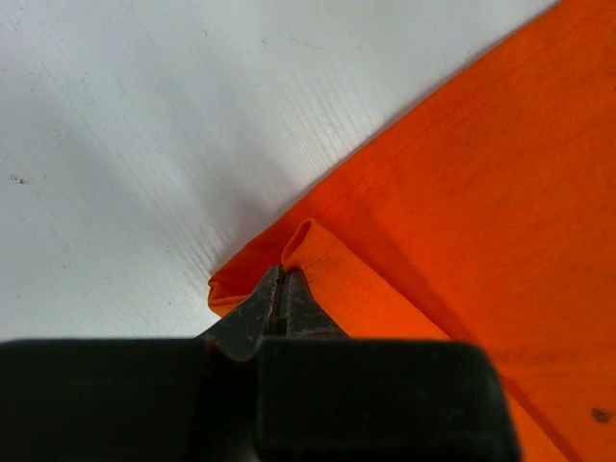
- camera-to-spot at x=511, y=92 distance: 18.7 centimetres
- camera-to-spot at x=364, y=169 distance: 19.1 centimetres
- camera-to-spot at x=18, y=260 distance: 18.9 centimetres
